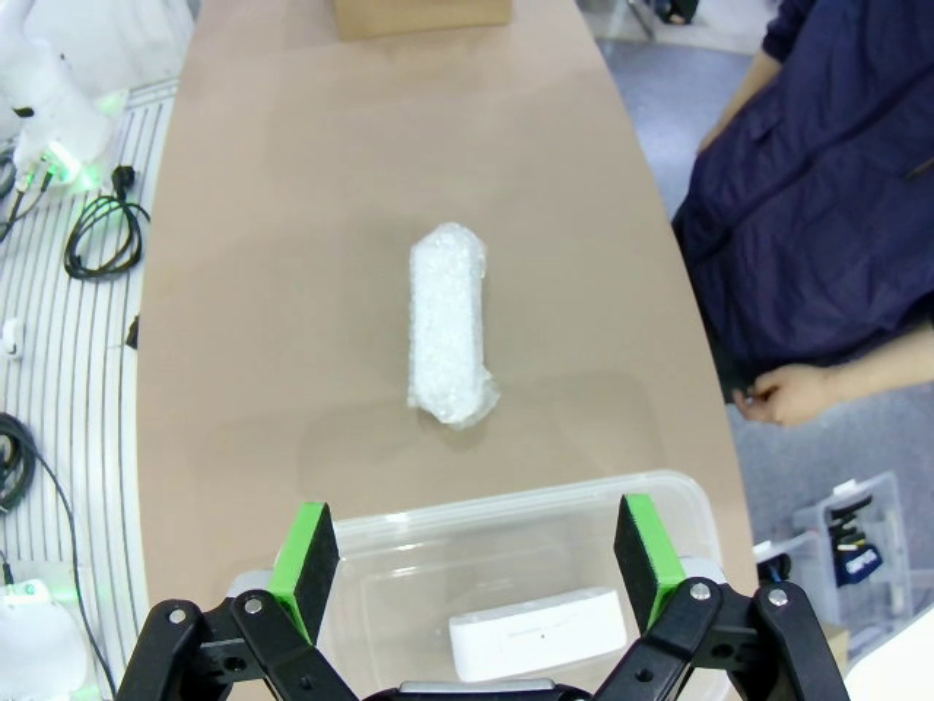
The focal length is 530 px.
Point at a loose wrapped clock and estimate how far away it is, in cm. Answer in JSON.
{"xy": [448, 336], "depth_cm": 42.5}
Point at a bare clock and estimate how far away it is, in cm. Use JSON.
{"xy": [531, 637], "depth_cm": 36.1}
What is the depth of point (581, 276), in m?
0.54
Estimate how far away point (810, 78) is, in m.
0.42
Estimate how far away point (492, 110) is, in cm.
60.0
